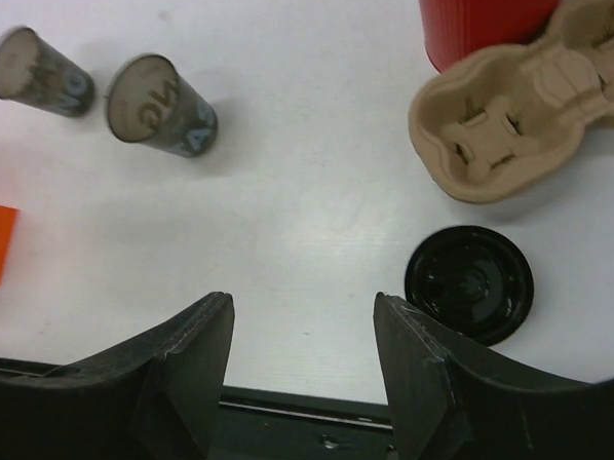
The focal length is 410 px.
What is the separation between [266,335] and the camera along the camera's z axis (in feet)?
1.30

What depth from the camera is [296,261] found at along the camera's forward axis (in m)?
0.40

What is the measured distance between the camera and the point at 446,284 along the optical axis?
0.32m

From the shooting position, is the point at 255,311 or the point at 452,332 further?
the point at 255,311

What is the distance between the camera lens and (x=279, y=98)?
42.9 cm

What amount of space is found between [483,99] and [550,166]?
0.08m

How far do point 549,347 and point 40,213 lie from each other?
603mm

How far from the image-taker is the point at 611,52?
0.29 m

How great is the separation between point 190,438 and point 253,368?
1.032ft

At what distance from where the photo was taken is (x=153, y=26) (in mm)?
510

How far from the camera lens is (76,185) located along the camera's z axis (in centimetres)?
52.0

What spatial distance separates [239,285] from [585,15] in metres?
0.36

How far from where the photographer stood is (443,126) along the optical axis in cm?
33.0

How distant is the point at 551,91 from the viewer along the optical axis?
27.5cm

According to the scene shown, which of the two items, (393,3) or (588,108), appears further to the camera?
(393,3)

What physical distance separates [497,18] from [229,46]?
0.30 m

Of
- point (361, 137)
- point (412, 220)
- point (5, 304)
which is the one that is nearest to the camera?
point (412, 220)

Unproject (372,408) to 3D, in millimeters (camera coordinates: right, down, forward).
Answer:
(57, 156, 352)

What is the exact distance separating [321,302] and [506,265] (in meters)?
0.16

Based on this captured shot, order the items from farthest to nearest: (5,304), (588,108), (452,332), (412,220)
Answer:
(5,304)
(412,220)
(588,108)
(452,332)

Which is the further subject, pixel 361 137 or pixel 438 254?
pixel 361 137

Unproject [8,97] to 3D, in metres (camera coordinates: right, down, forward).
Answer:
(-0.340, -0.151, 0.453)

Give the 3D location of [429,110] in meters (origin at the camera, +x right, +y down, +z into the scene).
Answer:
(0.095, -0.092, 0.312)
